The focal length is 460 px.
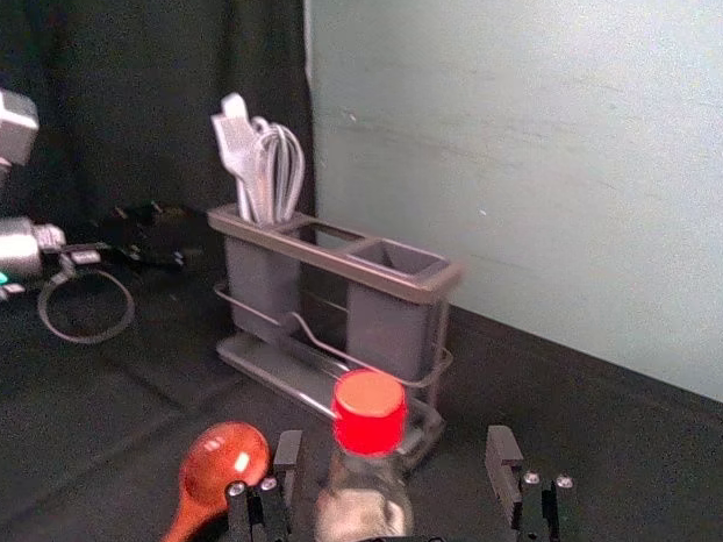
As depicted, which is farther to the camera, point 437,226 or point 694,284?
point 437,226

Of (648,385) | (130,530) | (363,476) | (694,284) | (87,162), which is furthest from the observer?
(87,162)

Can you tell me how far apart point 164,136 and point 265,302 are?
2.057ft

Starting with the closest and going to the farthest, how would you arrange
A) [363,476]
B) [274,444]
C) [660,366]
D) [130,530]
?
1. [363,476]
2. [130,530]
3. [274,444]
4. [660,366]

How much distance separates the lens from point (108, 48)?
0.781 m

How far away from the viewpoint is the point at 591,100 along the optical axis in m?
0.698

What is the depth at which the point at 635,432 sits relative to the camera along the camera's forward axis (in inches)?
16.34

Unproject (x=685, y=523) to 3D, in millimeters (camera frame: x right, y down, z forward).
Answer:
(242, 189, 337)

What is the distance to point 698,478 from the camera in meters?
0.372

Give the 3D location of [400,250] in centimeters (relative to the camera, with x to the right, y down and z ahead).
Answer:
(3.1, -1.6, 36.9)

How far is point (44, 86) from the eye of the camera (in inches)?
28.83

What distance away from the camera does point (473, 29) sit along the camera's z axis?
30.28 inches

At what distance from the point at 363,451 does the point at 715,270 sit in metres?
0.719

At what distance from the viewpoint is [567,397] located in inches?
18.04

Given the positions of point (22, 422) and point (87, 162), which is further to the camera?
point (87, 162)

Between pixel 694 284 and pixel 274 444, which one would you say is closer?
pixel 274 444

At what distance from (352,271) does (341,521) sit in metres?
0.180

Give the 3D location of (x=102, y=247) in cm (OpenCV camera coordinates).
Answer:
(-26.4, -2.4, 46.6)

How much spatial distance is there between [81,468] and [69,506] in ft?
0.111

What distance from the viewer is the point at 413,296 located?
30.9cm

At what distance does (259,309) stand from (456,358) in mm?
227

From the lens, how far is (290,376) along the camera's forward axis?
18.11 inches

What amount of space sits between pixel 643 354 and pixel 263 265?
0.688 m
